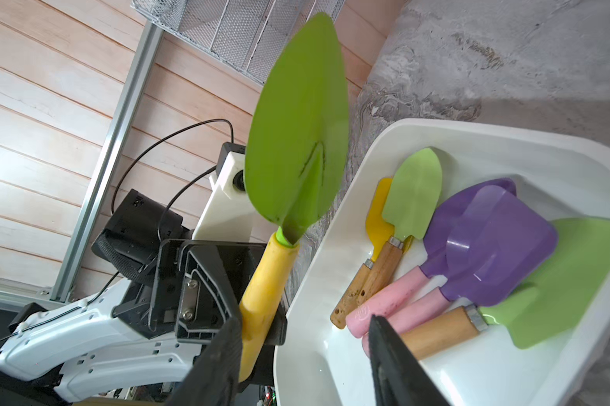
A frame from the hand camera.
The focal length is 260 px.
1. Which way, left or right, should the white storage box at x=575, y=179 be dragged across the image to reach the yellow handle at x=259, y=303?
left
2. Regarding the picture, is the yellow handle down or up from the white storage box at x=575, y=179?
down
